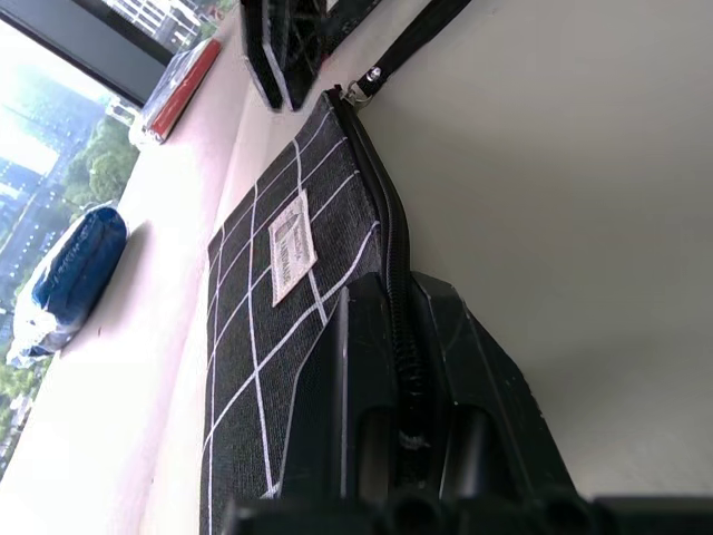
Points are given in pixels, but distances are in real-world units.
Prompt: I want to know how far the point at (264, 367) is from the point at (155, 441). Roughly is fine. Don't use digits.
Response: fourteen centimetres

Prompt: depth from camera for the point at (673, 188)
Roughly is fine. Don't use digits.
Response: ten centimetres

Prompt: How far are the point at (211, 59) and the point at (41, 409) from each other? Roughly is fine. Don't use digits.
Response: forty-nine centimetres

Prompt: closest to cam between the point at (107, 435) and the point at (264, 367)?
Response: the point at (264, 367)

